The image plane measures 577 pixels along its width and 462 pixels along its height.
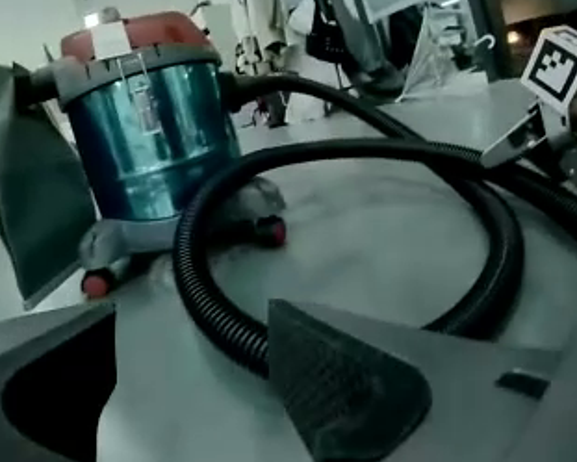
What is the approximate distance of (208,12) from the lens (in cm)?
262.8

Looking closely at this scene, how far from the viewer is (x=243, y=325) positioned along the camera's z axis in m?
0.247

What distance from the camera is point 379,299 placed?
1.094 ft

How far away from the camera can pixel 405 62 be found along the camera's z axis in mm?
2277

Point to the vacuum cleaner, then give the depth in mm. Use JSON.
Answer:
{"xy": [140, 134], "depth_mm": 341}

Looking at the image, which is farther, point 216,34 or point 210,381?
point 216,34

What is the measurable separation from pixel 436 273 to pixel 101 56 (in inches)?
20.75

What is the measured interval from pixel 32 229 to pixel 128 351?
0.229 m

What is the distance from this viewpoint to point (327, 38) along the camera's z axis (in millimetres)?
1782

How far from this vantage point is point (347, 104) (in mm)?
566

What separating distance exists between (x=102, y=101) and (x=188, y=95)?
131mm

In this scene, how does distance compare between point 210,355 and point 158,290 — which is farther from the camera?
point 158,290

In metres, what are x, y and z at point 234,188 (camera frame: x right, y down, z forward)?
(-0.079, -0.063, 0.417)

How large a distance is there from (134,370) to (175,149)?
29.7 cm

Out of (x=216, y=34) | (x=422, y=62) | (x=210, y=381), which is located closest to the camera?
(x=210, y=381)

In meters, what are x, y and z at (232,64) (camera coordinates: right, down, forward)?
(-0.568, -1.983, 2.924)

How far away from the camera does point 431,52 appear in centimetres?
145.7

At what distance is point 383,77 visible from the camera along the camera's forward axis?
1889 mm
